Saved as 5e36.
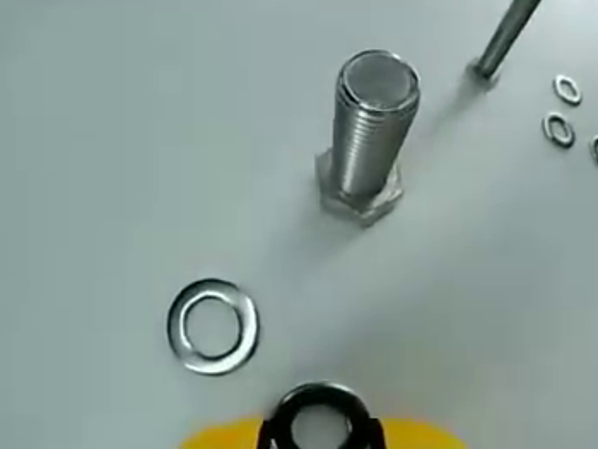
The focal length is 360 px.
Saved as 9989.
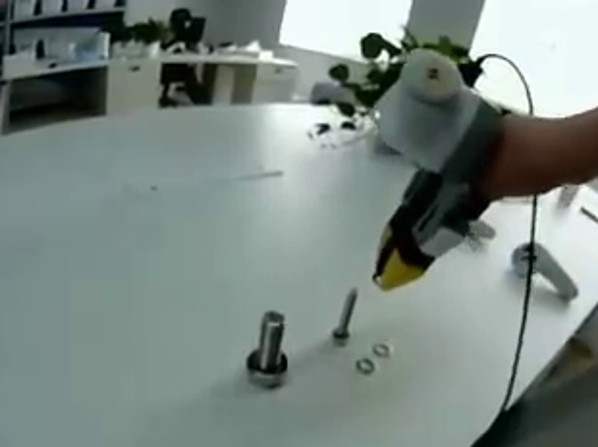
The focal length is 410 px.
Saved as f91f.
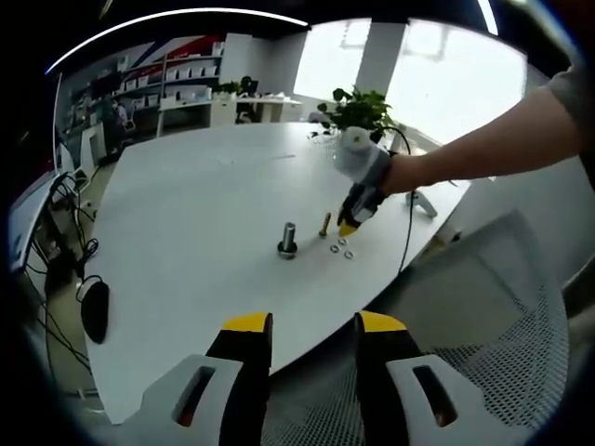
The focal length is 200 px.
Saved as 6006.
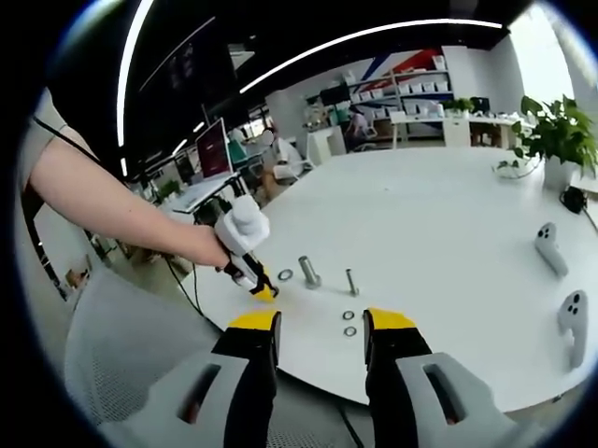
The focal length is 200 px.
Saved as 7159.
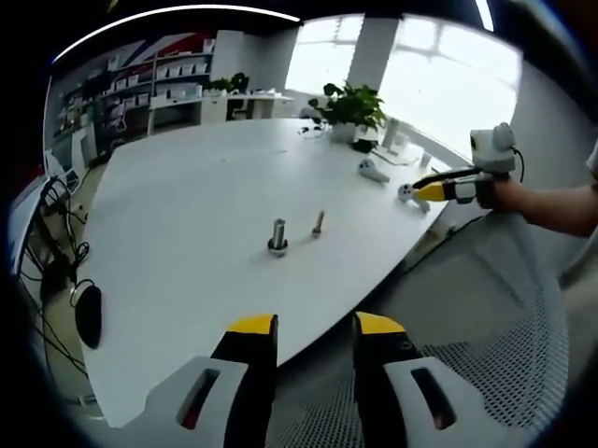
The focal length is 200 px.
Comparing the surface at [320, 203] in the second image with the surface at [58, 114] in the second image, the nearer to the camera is the surface at [320, 203] in the second image.
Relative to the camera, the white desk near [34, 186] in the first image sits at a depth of six inches.
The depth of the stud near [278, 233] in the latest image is thirteen inches.
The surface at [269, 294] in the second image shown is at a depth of eighteen inches.
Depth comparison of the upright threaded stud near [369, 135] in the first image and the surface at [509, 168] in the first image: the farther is the surface at [509, 168] in the first image.
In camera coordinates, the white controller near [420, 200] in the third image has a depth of twenty-four inches.
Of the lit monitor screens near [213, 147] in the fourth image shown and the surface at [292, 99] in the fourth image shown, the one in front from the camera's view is the lit monitor screens near [213, 147] in the fourth image shown.
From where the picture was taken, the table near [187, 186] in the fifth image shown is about eighteen inches away.
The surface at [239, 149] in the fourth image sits eighty-three inches from the camera.
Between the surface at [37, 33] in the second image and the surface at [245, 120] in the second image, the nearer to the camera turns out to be the surface at [245, 120] in the second image.
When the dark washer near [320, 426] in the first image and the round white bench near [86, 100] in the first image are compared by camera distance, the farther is the round white bench.
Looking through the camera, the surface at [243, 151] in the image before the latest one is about eighty-two inches away.
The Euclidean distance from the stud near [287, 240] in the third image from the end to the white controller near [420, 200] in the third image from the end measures twenty inches.
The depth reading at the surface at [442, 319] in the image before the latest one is nine inches.
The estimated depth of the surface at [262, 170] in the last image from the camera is twenty-three inches.
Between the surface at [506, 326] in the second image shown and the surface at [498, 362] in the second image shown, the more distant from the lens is the surface at [506, 326] in the second image shown.
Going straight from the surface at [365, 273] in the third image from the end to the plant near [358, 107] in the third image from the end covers thirty-five inches.
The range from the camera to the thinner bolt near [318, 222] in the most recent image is sixteen inches.
